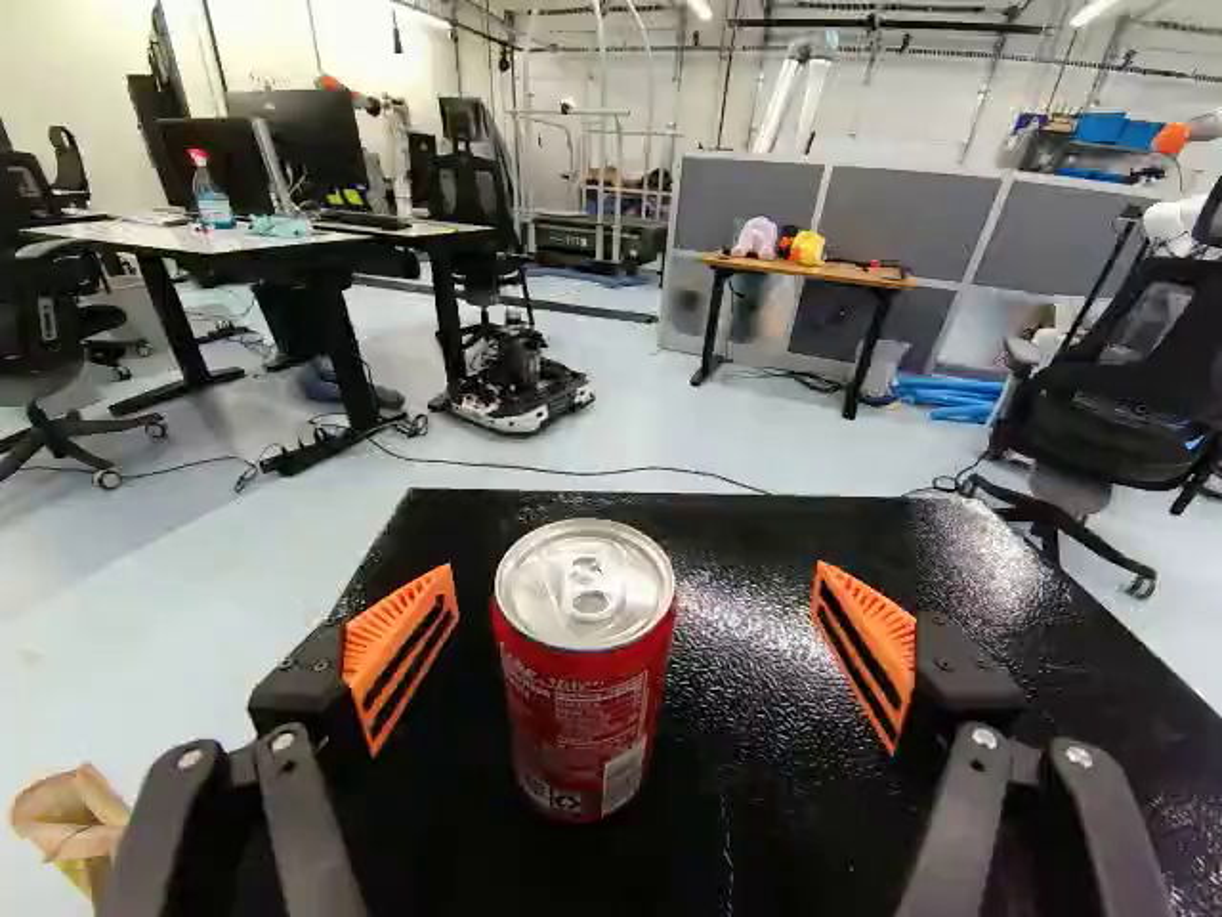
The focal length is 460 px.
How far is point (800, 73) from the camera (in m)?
2.406
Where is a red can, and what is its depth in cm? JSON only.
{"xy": [583, 600], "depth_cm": 14.1}
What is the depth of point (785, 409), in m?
2.561
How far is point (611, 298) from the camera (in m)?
4.421
